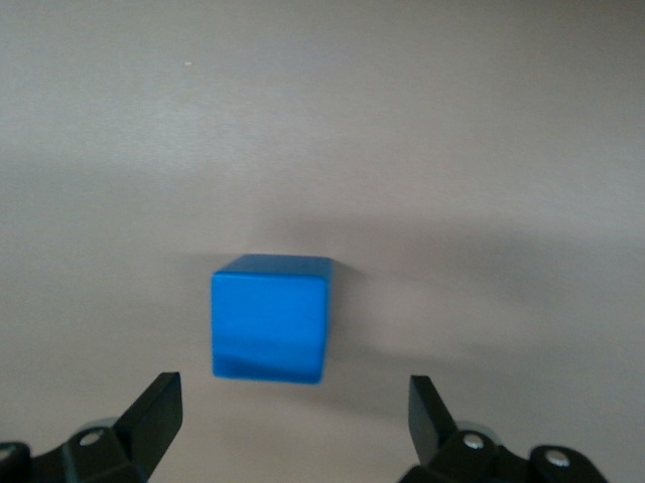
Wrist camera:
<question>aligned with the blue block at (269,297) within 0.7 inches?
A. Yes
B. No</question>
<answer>B.</answer>
